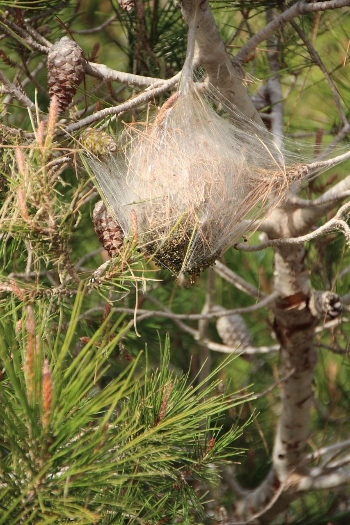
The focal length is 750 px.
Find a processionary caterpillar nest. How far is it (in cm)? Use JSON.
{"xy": [192, 179], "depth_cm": 70.4}
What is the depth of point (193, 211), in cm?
69.4
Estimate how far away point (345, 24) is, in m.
1.128
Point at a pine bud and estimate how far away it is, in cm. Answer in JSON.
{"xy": [46, 393], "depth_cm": 55.3}
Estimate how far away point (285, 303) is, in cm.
97.0
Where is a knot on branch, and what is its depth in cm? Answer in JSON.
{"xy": [325, 305], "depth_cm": 93.7}
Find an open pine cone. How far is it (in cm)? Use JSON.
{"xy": [65, 70], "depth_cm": 72.7}
